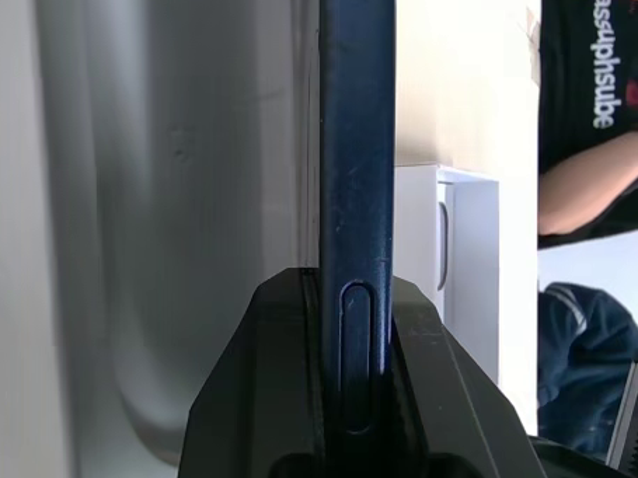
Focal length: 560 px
### Estimate the real-world distance between the point at (194, 184) and the point at (138, 243). Tell me briefly.
~2.1 cm

### Looking at this photo, what's the depth of the white box located at (110, 177)? Tell me briefly.
I'd estimate 9.4 cm.

### what depth is the phone located at (359, 110) at
Tell me briefly.
Close to 6.8 cm.

